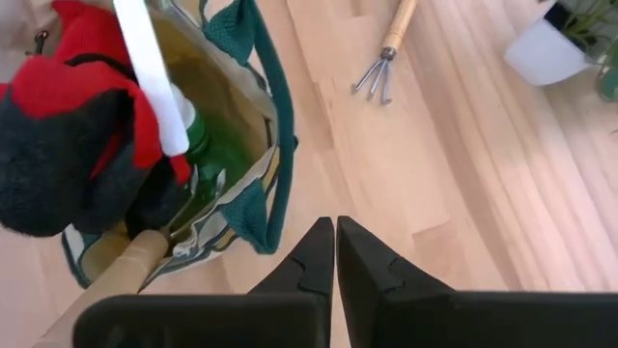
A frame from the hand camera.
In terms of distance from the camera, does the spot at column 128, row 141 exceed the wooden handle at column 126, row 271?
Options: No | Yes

No

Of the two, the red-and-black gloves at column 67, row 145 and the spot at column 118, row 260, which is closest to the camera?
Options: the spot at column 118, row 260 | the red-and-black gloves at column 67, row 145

the red-and-black gloves at column 67, row 145

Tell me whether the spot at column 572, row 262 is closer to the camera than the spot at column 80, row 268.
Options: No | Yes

No

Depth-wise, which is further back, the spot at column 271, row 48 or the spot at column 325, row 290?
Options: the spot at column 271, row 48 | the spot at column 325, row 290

the spot at column 271, row 48

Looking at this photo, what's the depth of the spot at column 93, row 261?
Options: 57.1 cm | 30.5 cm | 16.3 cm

16.3 cm

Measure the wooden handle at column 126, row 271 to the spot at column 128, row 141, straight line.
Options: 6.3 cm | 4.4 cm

6.3 cm

